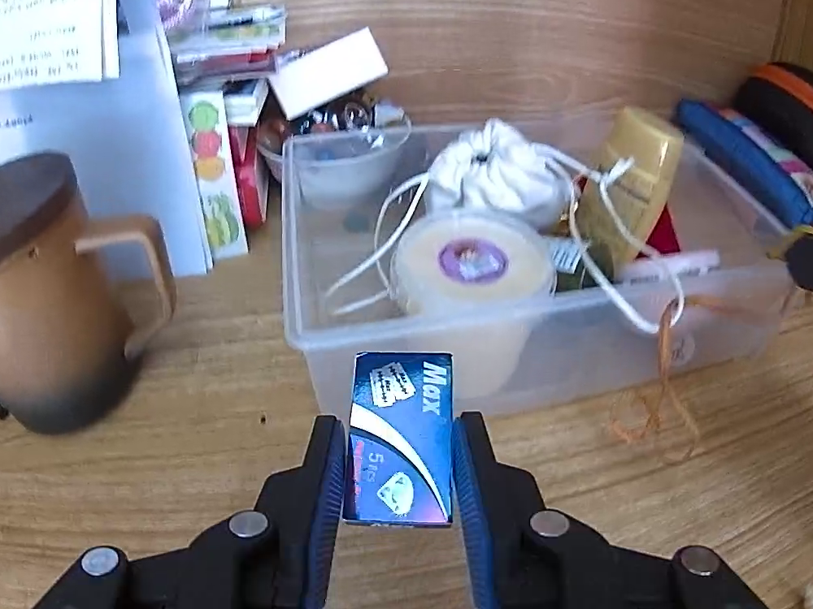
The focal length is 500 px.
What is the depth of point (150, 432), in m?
0.212
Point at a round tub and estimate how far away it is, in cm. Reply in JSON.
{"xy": [471, 267], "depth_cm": 20.2}
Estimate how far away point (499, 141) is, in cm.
21.7
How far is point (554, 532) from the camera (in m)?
0.072
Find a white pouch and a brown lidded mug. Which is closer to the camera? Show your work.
White pouch: pixel (492, 170), depth ≈ 21.7 cm
Brown lidded mug: pixel (36, 300), depth ≈ 16.0 cm
Depths: 16.0 < 21.7
Closer: brown lidded mug
